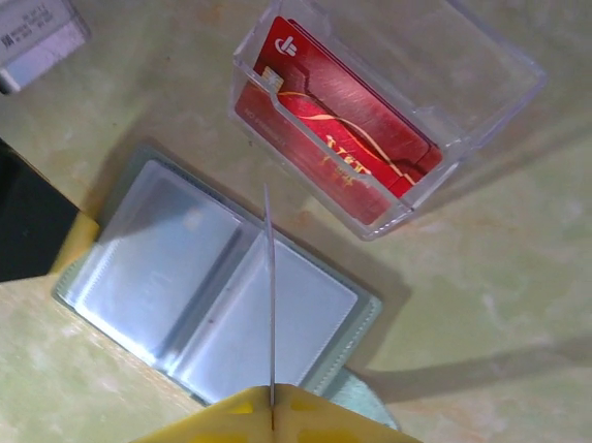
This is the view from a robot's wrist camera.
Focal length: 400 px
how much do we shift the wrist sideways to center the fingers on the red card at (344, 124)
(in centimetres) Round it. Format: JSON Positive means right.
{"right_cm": 3}
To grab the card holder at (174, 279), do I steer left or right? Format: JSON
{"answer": "left"}
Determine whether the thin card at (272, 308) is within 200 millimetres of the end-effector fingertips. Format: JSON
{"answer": true}
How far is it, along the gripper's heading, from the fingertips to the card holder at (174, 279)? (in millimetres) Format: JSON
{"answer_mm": 122}
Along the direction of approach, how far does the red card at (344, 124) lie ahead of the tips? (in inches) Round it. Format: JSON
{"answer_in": 5}
